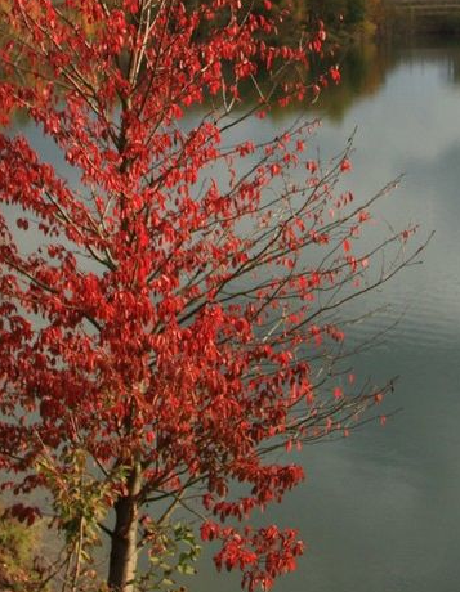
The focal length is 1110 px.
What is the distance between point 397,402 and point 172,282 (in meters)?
5.73

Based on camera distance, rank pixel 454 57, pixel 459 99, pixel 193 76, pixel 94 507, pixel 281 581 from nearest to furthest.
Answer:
pixel 94 507, pixel 193 76, pixel 281 581, pixel 459 99, pixel 454 57

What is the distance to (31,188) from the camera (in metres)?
7.01

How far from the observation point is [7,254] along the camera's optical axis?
7352mm

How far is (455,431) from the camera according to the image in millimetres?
11735

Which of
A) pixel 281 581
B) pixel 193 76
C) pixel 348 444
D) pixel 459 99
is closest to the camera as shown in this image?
pixel 193 76

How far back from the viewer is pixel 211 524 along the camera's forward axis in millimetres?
7344

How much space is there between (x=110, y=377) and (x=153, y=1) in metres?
2.78

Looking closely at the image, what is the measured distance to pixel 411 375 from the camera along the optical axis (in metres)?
13.2

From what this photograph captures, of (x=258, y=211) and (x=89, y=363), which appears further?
(x=258, y=211)

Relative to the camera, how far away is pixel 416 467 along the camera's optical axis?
11002 millimetres

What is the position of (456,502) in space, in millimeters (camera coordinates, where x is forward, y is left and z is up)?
(10271, -2090, -1900)

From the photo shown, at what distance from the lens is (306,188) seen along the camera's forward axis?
329 inches

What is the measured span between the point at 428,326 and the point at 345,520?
17.6ft

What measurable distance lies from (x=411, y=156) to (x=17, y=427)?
2239 cm

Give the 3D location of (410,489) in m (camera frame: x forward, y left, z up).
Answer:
(10.58, -1.71, -1.83)

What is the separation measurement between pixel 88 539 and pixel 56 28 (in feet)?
11.0

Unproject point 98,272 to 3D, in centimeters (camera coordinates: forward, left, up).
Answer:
(1475, 172, 32)

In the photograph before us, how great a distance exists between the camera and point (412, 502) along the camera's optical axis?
10.3 metres

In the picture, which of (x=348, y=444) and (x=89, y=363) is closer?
(x=89, y=363)

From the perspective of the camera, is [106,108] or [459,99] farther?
[459,99]

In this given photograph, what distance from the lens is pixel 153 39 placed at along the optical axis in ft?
25.7

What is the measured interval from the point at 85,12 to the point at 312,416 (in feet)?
10.5
